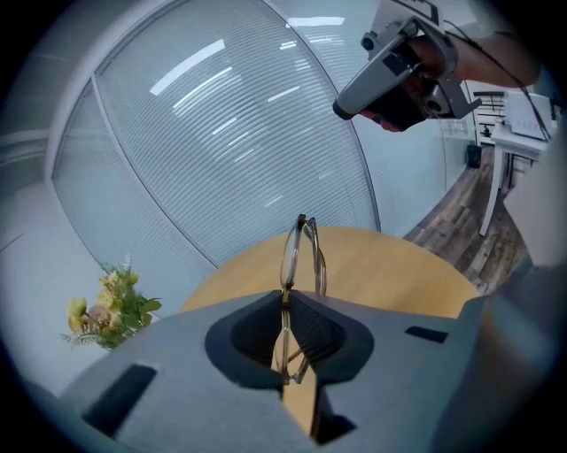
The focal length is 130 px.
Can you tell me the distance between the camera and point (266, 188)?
2.135 ft

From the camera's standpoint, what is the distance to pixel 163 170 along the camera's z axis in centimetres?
50.5

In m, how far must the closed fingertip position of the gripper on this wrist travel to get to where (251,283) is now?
0.353

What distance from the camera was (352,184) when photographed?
72.6cm

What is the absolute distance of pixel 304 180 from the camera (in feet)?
2.189

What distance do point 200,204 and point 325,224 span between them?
0.720 meters

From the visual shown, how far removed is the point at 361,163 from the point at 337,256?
2.116ft

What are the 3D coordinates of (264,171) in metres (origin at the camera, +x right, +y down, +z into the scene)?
(-0.093, -0.260, 0.614)

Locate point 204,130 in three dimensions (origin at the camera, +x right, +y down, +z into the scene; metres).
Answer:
(-0.362, -0.431, 0.479)

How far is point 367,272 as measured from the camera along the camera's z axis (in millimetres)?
252

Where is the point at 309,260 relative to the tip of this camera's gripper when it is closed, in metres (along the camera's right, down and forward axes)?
(0.066, 0.049, 0.260)

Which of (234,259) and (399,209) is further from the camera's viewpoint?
(399,209)

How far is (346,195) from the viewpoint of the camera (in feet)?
2.460

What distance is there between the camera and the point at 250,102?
1.525 ft

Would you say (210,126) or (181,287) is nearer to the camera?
(210,126)

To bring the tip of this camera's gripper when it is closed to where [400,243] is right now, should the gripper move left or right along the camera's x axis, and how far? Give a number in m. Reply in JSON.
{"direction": "right", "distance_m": 0.261}

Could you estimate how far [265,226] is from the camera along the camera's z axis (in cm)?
73.9

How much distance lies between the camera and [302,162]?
62.7cm

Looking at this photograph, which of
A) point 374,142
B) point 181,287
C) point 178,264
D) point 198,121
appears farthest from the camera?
point 181,287

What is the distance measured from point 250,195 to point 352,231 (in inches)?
19.45

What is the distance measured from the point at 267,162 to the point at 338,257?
0.521 m

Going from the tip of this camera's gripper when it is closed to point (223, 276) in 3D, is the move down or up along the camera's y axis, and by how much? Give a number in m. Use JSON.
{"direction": "down", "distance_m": 0.174}

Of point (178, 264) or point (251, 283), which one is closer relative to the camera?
point (251, 283)

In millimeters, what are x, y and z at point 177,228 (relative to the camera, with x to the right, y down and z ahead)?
(-587, 21, 626)

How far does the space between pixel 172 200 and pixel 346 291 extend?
0.831 meters

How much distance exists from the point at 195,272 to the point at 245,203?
0.603 meters

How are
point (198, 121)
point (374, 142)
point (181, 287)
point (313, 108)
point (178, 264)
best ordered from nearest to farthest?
point (198, 121) → point (313, 108) → point (374, 142) → point (178, 264) → point (181, 287)
